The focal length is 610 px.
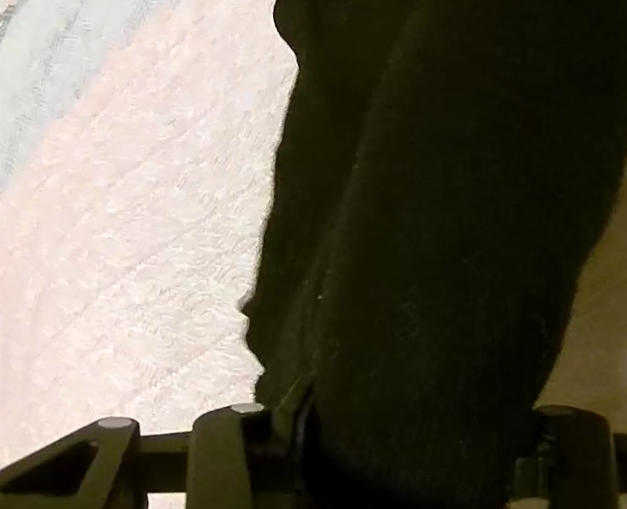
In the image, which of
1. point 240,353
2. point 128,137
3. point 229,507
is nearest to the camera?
point 229,507

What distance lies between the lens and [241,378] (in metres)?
0.310

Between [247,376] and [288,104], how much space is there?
0.138 metres

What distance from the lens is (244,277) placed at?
1.054 feet

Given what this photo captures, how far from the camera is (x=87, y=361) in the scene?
0.382 m

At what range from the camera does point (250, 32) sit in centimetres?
35.9

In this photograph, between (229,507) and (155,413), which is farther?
(155,413)

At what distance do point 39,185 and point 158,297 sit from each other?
0.599 ft

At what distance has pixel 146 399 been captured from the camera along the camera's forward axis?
34.4cm

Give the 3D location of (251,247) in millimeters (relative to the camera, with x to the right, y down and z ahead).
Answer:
(-33, -4, 323)

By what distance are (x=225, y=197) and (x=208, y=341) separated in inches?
3.13

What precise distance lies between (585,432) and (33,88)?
1.747ft

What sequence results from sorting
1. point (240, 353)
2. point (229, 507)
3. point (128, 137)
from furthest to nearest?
1. point (128, 137)
2. point (240, 353)
3. point (229, 507)

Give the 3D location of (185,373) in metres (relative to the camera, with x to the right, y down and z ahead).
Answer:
(-0.072, 0.065, 0.332)

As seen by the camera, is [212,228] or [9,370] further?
[9,370]

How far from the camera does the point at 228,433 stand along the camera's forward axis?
9.6 cm

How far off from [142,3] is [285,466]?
424 millimetres

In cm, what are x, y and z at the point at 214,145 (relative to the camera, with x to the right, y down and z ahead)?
(-5.9, -6.3, 35.4)

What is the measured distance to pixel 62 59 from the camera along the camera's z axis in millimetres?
480

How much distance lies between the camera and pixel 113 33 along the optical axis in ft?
1.459

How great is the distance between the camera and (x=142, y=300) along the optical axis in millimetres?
362

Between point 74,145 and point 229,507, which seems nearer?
point 229,507

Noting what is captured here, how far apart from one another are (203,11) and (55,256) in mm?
202
